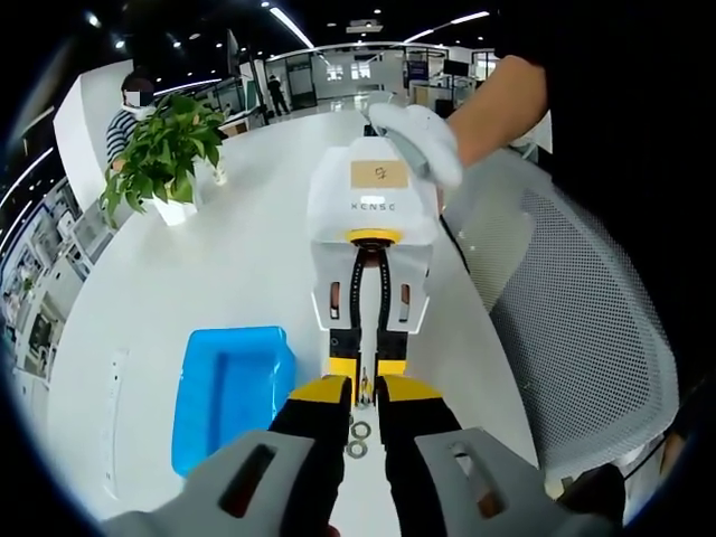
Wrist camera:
Which is farther away in this picture, point (274,124) or point (244,393)?
point (274,124)
Which is farther away in this picture, point (189,209) or point (425,373)?
point (189,209)
Which is farther away in this picture, point (344,85) or point (224,316)?
point (344,85)
Give me the depth of point (484,149). Use millimetres. No need to be exact. Just the number.
194
